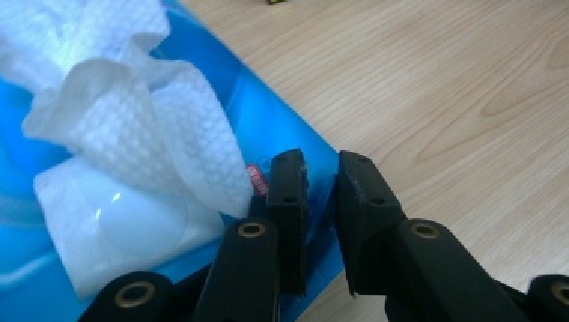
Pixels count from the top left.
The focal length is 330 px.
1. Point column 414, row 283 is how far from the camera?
2.4 in
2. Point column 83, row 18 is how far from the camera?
4.3 in
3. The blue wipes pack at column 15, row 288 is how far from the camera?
4.7 in
